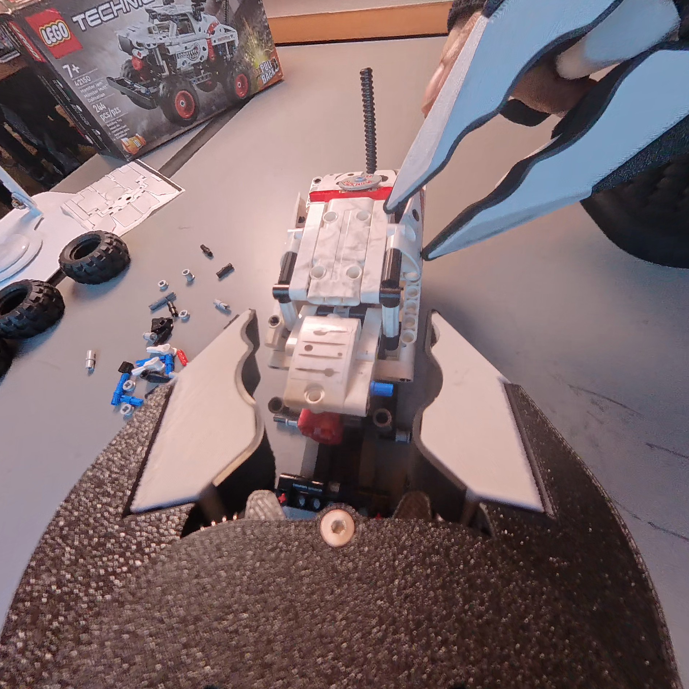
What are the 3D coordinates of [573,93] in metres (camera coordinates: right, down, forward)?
(0.105, -0.115, 0.133)

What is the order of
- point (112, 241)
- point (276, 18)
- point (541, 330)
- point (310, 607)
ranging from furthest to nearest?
point (276, 18)
point (112, 241)
point (541, 330)
point (310, 607)

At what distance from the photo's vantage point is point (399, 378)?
5.26 inches

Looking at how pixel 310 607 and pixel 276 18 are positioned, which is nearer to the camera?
pixel 310 607

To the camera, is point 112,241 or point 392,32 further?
point 392,32

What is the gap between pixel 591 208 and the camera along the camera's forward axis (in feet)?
0.729

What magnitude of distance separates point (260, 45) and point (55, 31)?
9.01 inches

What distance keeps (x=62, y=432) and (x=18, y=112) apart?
7.502 feet

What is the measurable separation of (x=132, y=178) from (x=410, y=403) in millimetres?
428

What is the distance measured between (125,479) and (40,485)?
20.7cm

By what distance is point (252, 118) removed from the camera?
1.323 ft

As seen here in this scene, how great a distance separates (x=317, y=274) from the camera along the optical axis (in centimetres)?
13.0

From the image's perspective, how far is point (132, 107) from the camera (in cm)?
36.4

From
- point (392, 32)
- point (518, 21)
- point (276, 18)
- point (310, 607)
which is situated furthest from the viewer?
point (276, 18)

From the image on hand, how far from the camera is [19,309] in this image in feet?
0.796

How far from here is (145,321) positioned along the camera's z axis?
24.8 cm

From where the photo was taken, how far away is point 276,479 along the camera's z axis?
0.553 feet

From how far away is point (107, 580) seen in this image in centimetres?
4.9

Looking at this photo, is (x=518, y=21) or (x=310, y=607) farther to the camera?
(x=518, y=21)

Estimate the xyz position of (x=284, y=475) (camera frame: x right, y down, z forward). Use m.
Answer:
(-0.031, 0.067, 0.151)

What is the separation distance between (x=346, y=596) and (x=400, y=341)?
4.25 inches

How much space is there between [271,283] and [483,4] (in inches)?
7.65

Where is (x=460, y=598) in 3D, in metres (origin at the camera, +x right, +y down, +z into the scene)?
(0.018, 0.038, 0.044)
